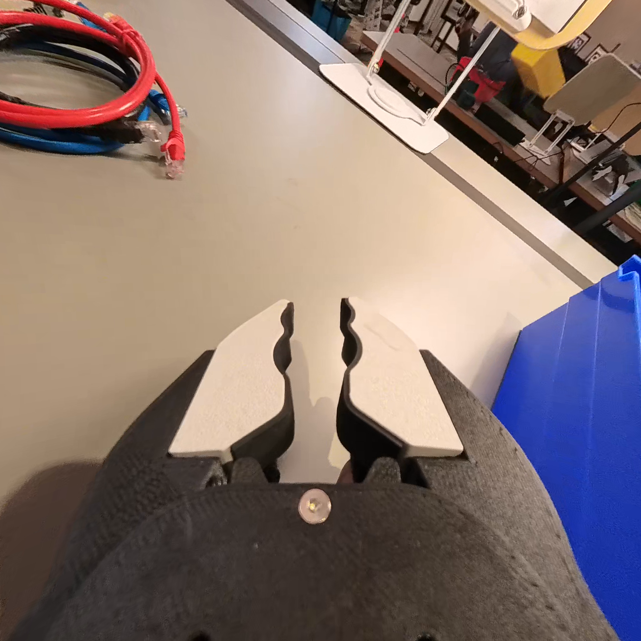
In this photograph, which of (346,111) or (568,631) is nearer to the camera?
(568,631)

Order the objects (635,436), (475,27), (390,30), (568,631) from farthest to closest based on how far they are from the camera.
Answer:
(475,27)
(390,30)
(635,436)
(568,631)

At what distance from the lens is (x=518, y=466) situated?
6.0cm

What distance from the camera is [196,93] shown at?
284 mm

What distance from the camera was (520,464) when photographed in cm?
6.0

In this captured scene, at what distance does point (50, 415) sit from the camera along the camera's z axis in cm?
12.3

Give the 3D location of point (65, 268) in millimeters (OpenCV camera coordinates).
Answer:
(-148, -30, 155)

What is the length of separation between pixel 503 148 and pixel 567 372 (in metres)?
1.56

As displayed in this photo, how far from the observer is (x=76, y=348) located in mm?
139

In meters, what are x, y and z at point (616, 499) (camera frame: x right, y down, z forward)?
(0.112, 0.068, 0.102)

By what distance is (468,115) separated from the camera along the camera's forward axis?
1285mm

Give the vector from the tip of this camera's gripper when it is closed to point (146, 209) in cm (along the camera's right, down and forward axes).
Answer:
(-12.5, -7.2, 5.0)

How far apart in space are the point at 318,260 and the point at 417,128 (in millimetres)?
402

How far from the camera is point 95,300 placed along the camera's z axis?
6.03 inches

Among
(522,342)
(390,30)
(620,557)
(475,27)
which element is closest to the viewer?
(620,557)

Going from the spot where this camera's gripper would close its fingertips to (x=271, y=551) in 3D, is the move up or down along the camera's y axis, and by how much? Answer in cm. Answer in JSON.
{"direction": "down", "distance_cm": 4.7}

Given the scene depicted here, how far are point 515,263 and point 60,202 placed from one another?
0.47 meters

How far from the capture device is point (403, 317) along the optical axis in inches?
9.34

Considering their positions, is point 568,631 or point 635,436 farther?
point 635,436

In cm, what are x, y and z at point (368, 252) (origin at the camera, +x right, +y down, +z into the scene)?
(4.6, -6.7, 26.2)

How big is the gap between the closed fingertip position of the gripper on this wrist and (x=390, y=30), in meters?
0.57

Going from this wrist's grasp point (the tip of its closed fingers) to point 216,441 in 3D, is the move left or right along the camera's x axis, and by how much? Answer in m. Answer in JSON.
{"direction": "left", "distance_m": 0.024}

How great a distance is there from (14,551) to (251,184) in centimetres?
26.3

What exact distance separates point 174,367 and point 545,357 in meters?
0.27

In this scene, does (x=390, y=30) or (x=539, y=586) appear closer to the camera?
(x=539, y=586)

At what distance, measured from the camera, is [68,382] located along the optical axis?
0.430ft

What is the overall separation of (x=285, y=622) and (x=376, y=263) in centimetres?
24.8
